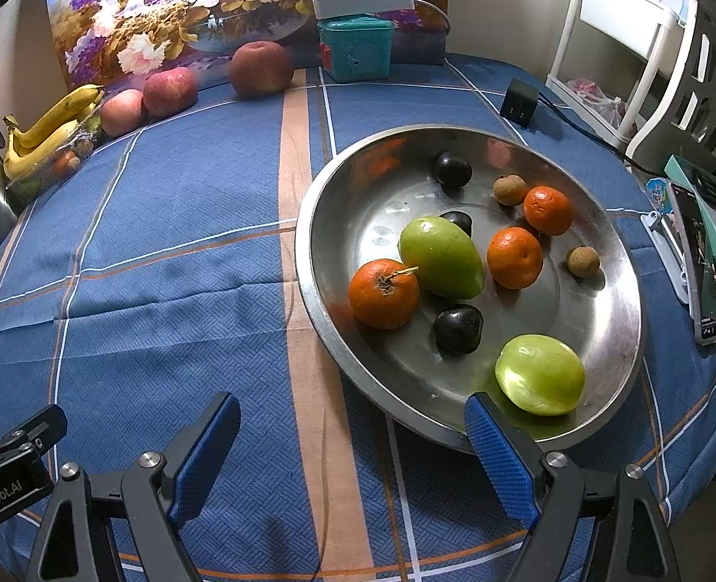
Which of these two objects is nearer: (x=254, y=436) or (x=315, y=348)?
(x=254, y=436)

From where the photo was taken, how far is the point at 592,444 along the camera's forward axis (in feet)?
0.42

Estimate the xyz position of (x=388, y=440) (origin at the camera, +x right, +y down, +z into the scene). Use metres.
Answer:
(0.015, 0.072, 0.138)

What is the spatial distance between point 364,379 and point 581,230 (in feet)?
0.67

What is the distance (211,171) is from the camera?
230 millimetres

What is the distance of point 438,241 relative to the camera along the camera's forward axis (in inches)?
6.04

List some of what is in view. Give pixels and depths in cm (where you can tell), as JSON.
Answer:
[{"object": "white rack", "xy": [655, 44]}, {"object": "steel basin", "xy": [347, 328]}, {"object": "black charger", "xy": [519, 101], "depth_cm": 26.3}, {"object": "teal box", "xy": [355, 49], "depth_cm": 27.8}, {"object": "phone", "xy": [696, 262]}]

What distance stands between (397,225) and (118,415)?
217 mm

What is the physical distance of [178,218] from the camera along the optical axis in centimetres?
20.7

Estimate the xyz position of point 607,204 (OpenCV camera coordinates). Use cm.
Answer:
(25.2, -9.2, 23.0)

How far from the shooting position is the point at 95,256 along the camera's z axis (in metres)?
0.19

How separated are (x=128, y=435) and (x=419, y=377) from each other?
0.17 meters

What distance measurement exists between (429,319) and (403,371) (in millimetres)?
34

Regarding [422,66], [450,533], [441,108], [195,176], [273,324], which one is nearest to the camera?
[450,533]

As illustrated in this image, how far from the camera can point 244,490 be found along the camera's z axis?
0.12 meters

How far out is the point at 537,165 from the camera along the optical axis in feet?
0.68

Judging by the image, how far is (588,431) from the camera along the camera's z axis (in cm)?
10.6

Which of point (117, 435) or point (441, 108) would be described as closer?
point (117, 435)
